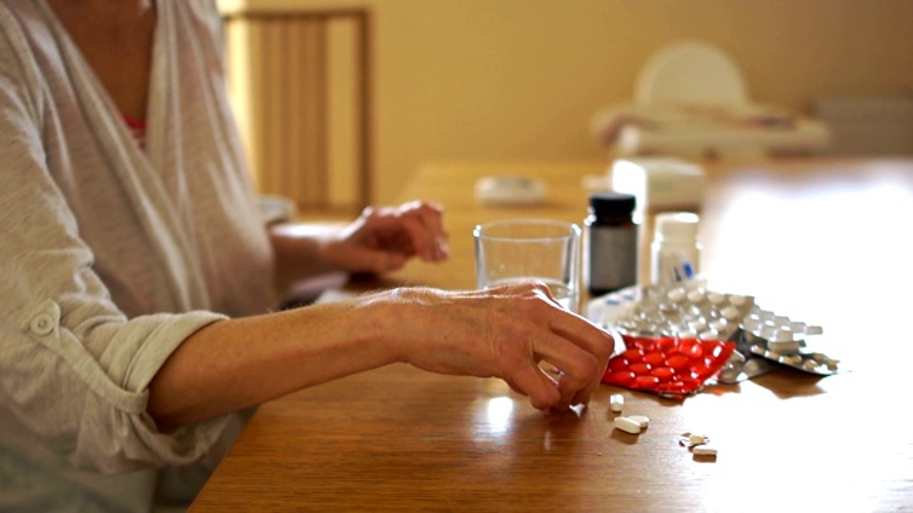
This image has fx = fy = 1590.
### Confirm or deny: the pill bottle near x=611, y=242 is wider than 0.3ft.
No

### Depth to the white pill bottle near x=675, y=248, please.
4.7ft

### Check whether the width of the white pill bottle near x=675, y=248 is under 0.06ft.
No

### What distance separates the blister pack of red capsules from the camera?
4.0ft

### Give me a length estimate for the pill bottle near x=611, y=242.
0.3ft

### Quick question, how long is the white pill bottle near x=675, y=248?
0.2ft

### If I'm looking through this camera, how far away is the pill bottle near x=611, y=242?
4.7ft

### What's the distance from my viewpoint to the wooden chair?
12.2ft

